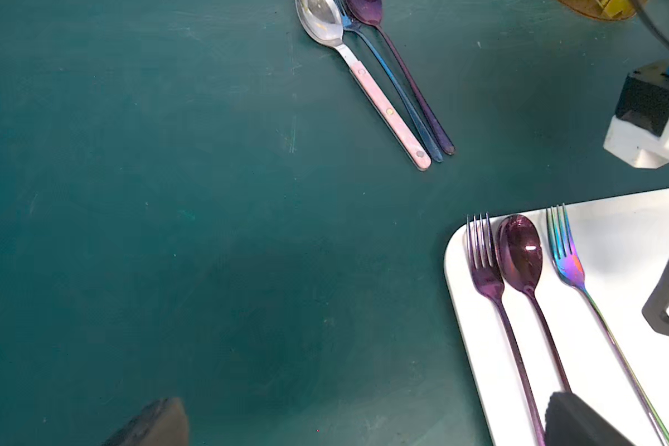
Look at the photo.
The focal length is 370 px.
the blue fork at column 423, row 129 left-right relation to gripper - Right.
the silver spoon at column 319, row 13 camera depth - 35.0 centimeters.
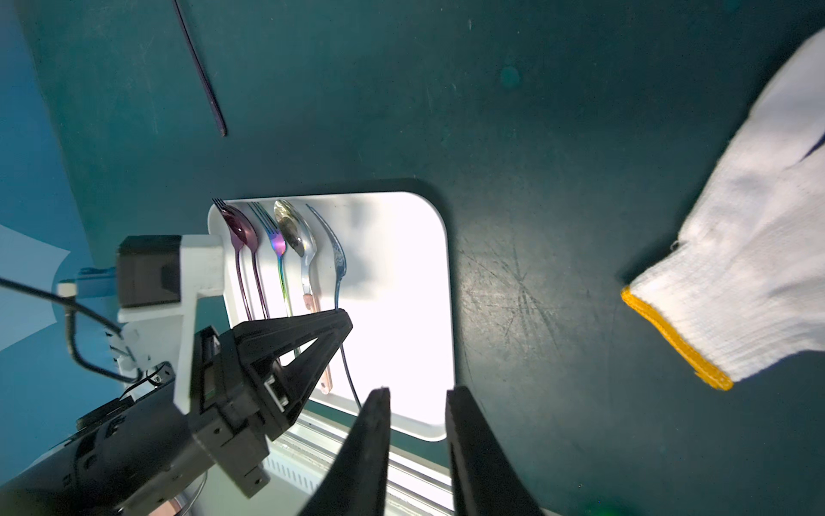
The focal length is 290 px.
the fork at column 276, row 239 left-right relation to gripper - Left.
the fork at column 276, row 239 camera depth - 31.2 centimeters.
